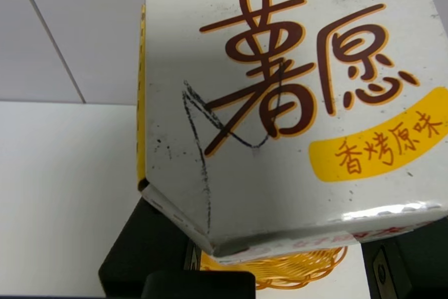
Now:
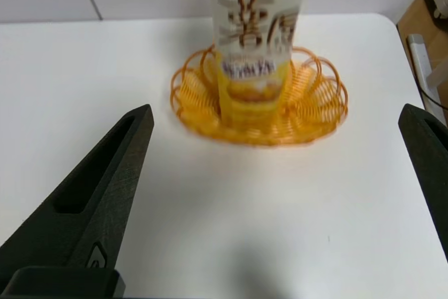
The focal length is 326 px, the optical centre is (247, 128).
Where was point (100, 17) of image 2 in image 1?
[83, 101]
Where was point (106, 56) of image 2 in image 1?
[84, 145]
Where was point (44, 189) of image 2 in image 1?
out of view
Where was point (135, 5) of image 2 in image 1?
[122, 91]
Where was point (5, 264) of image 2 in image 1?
on the gripper
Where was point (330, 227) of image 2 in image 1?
out of view
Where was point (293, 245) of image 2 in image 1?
out of view
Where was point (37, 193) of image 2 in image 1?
out of view
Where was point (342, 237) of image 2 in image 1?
out of view
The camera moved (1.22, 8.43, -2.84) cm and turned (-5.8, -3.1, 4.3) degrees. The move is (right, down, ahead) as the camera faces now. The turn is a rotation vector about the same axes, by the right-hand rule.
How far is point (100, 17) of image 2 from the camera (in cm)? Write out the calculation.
In image 1: (83, 101)
Lens distortion: small
Corrected for the turn = (83, 101) rotated by (5.8, 3.1, -4.3) degrees = (100, 80)
Shift in y = 80 - 17 = 63 px
Pixels from centre = 80 - 128 = -48 px
Depth = (focal length * move down - pixels from centre * move ahead) / shift = (326 * 8.43 - (-48) * (-2.84)) / 63 = (2748.18 - 136.32) / 63 = 2611.86 / 63 = 41.5 cm
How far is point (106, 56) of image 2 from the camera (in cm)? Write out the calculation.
In image 1: (84, 145)
Lens distortion: small
Corrected for the turn = (84, 145) rotated by (5.8, 3.1, -4.3) degrees = (106, 123)
Shift in y = 123 - 56 = 67 px
Pixels from centre = 123 - 128 = -5 px
Depth = (focal length * move down - pixels from centre * move ahead) / shift = (326 * 8.43 - (-5) * (-2.84)) / 67 = (2748.18 - 14.2) / 67 = 2733.98 / 67 = 40.8 cm
